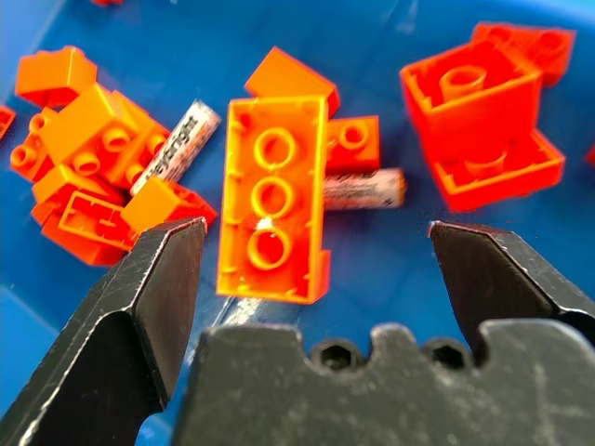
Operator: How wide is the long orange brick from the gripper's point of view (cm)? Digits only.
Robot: 3.3
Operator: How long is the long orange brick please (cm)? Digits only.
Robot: 6.5
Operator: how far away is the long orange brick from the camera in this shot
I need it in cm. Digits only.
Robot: 12.2
